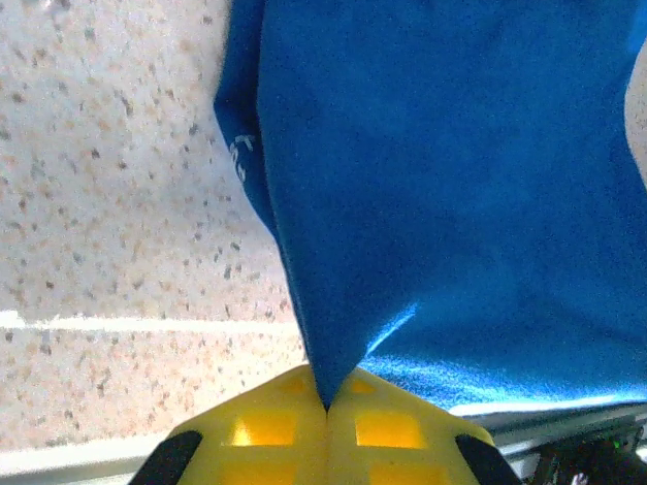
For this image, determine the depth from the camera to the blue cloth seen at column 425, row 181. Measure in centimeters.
18.5 centimeters

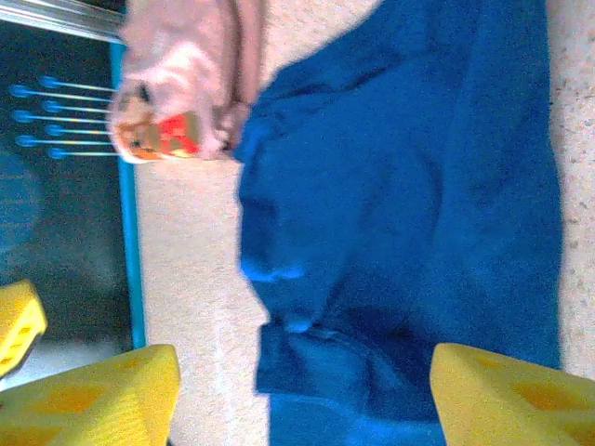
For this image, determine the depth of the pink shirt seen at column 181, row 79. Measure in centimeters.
35.3 centimeters

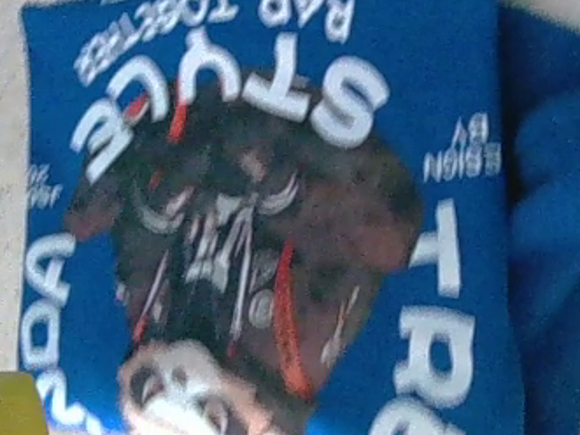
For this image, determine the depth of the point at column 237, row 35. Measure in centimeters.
26.3 centimeters

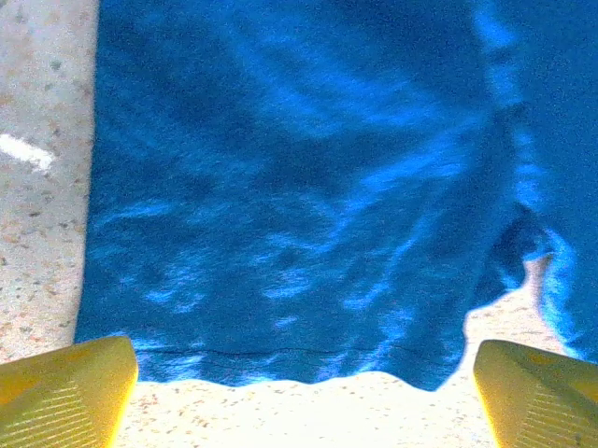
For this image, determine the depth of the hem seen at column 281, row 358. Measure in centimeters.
16.4 centimeters

